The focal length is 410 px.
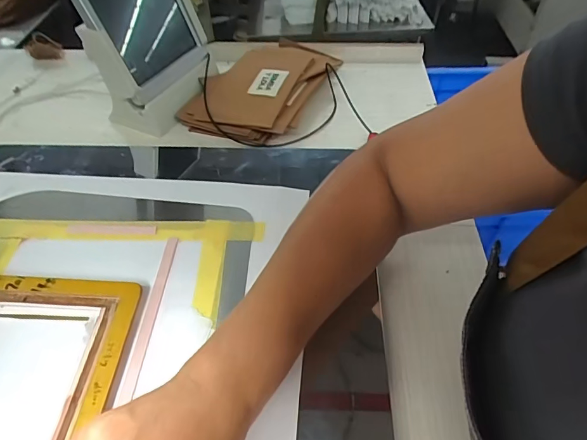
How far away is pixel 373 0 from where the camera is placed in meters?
1.477

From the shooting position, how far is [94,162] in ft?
1.593

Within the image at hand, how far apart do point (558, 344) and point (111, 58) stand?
0.510 meters

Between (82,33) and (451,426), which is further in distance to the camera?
(82,33)

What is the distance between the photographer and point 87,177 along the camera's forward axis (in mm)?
468

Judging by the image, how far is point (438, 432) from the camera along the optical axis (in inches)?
11.92

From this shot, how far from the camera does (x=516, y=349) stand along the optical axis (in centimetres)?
22.6

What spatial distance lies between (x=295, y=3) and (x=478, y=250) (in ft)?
4.561

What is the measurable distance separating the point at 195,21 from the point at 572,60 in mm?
495

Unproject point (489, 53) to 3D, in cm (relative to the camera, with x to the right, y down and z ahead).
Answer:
(92.8, -78.7, 195.8)

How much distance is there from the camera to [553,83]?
0.734 feet

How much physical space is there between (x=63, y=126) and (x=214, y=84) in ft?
0.734

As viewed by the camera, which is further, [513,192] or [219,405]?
[513,192]

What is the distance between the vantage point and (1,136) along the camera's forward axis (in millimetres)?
578

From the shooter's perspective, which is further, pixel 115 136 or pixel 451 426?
pixel 115 136

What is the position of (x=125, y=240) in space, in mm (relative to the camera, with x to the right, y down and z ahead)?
(-167, 20, 412)

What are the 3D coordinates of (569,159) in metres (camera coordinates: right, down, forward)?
(0.156, -0.034, 0.235)

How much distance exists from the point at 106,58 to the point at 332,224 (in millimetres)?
362

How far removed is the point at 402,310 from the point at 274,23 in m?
1.510

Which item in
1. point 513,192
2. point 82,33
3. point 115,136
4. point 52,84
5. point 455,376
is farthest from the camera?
point 52,84

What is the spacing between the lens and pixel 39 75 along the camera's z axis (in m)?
0.678

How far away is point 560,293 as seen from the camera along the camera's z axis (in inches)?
8.46

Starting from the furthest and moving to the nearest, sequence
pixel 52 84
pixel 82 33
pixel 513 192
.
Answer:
pixel 52 84, pixel 82 33, pixel 513 192
